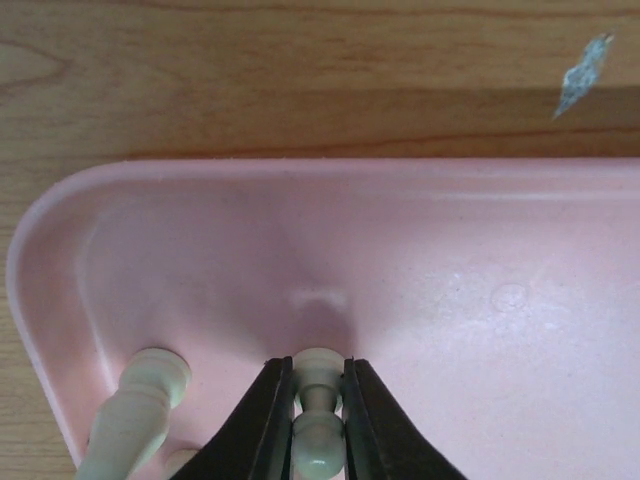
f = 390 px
What's nearer the camera in this picture, the spot at pixel [185, 437] or the spot at pixel [393, 209]?
spot at pixel [393, 209]
Estimate how far from the lens the spot at pixel [366, 225] is. Use inches.
3.3
Are the camera and the spot at pixel [534, 51] separated by more than 1 in? Write 1 for yes and 0 for no.
1
How far off is the spot at pixel [386, 242] from whoever took this picture, in inches?
3.4
Distance of the spot at pixel [461, 313] from the lens, in inches?
3.6
Let me know the depth of the spot at pixel [296, 218]. Use inches.
3.3
